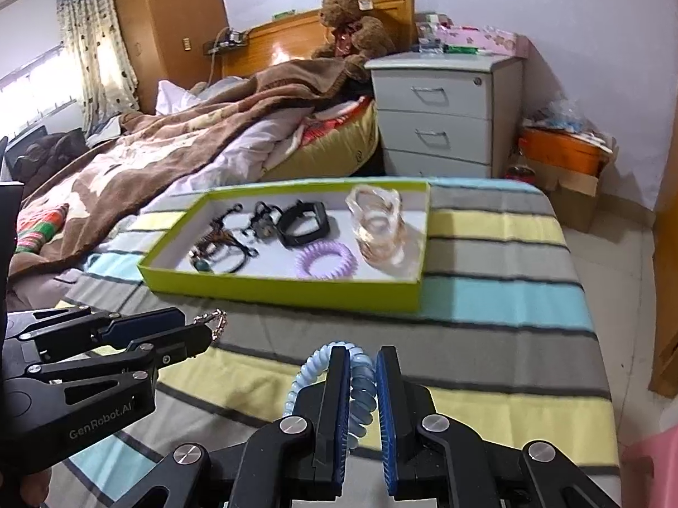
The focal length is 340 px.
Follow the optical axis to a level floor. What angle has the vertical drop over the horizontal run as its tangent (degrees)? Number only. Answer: 37
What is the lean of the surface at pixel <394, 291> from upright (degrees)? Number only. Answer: 1
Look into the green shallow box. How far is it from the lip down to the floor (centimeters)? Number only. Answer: 3.1
